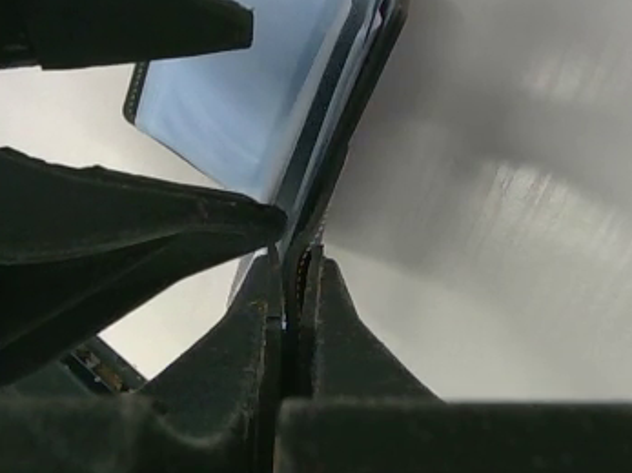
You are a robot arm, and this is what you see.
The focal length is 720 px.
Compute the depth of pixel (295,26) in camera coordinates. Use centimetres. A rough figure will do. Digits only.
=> 22
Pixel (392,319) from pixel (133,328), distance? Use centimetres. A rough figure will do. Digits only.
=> 13
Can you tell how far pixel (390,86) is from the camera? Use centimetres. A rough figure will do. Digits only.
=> 22
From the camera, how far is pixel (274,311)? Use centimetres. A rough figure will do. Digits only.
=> 11
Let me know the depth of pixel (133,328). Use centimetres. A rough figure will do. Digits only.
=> 32
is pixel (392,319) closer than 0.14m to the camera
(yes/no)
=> no
